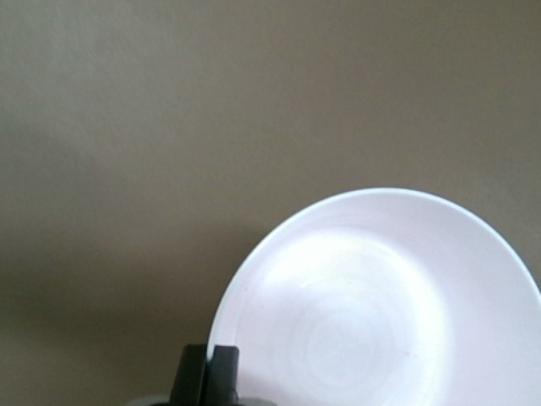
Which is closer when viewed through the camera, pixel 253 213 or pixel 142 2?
pixel 142 2

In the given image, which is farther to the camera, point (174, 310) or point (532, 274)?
point (532, 274)

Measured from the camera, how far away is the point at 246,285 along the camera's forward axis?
0.194m

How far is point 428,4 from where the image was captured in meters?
0.336

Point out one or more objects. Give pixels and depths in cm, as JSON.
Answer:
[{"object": "pink bowl", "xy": [392, 329], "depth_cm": 20.5}]

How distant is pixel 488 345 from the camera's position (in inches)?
7.37

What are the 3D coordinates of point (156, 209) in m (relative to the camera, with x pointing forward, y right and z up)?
(0.293, -0.065, -0.003)

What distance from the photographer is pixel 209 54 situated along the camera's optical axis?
11.54 inches

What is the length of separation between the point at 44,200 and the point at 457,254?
8.17 inches

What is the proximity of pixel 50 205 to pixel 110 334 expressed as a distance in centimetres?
8.0

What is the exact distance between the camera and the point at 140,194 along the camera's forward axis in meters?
0.289

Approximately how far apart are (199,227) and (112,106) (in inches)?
3.33

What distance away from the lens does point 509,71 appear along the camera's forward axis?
0.361 m

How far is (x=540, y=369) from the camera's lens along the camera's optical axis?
0.565ft

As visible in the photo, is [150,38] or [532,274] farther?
[532,274]

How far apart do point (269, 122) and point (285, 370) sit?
0.157m

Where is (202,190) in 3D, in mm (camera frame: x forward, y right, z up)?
(300, -40, 8)

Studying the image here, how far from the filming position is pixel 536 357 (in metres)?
0.173
